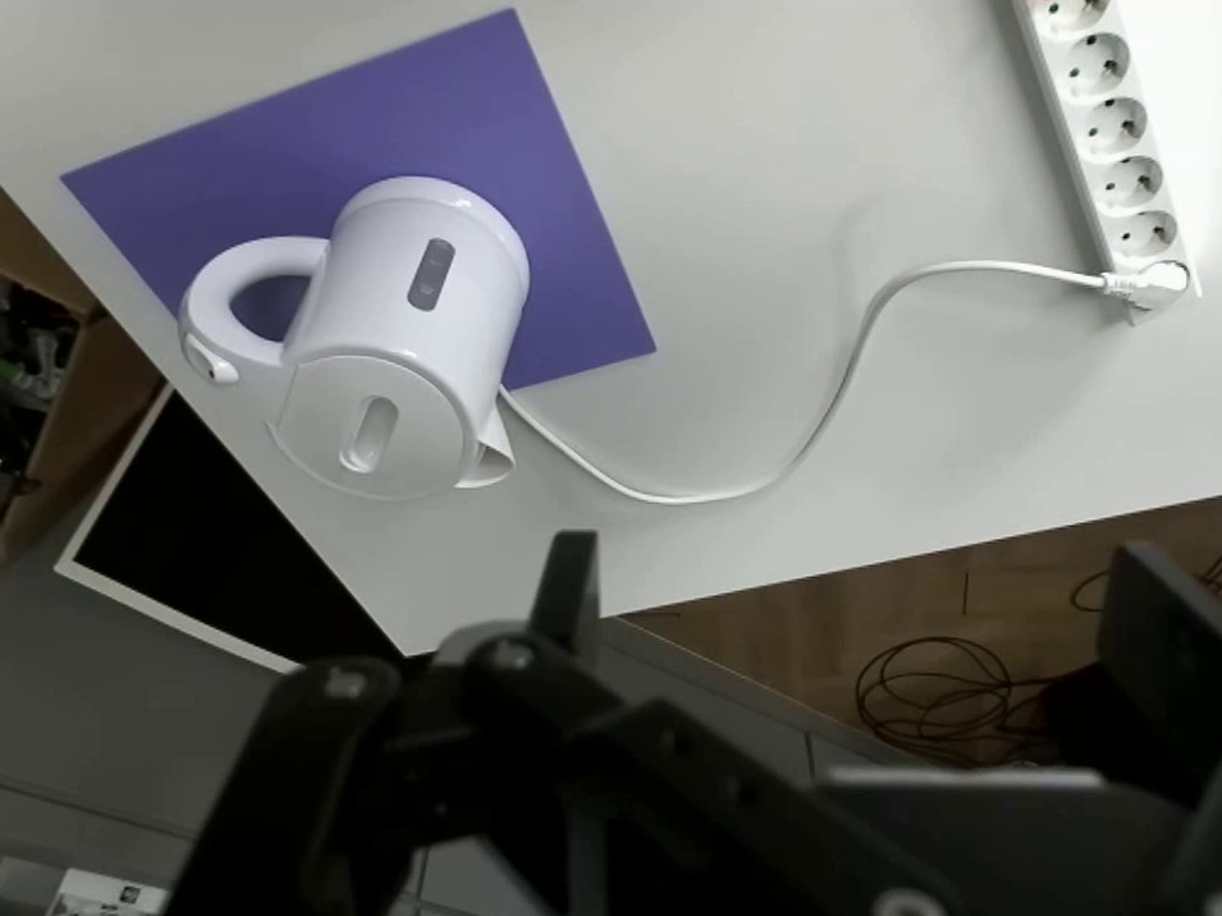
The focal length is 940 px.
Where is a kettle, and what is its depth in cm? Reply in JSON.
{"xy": [411, 308], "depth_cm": 51.7}
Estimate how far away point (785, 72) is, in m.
0.581
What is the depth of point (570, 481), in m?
0.810
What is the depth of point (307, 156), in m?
0.605
